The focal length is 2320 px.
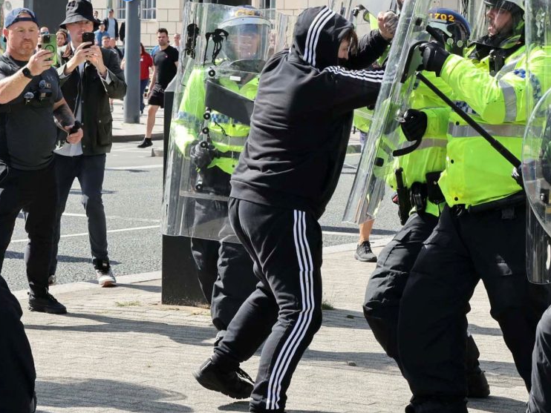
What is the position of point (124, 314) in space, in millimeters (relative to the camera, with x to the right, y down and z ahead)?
(-991, 706, 15265)

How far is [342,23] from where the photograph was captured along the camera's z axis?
32.8ft

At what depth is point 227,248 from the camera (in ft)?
41.6

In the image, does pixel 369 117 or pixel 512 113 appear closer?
pixel 512 113

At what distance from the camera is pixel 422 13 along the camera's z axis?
993cm

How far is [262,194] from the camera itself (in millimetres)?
10027

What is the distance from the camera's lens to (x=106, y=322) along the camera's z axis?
14719 mm

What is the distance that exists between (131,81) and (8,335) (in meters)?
44.2

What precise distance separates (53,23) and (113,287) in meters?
4.70

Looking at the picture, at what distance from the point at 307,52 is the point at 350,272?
9.04 meters

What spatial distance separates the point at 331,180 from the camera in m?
10.2

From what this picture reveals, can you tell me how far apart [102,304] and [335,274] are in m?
3.21

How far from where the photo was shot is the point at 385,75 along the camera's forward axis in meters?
9.78

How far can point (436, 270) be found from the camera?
10101 millimetres

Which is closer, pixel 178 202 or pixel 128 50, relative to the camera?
pixel 178 202

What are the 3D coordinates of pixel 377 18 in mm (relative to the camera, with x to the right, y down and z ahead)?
(458, -845, 10409)

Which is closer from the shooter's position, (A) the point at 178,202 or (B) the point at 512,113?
(B) the point at 512,113

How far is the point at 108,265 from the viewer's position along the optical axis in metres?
17.5

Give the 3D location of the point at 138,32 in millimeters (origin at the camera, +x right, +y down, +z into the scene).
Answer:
(-3083, -3910, 52323)

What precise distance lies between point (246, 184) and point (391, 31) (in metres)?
0.93

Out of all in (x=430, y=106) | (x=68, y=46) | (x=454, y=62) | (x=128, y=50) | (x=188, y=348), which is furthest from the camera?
(x=128, y=50)

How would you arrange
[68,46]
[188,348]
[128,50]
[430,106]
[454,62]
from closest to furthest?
[454,62], [430,106], [188,348], [68,46], [128,50]

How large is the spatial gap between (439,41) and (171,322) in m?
4.23
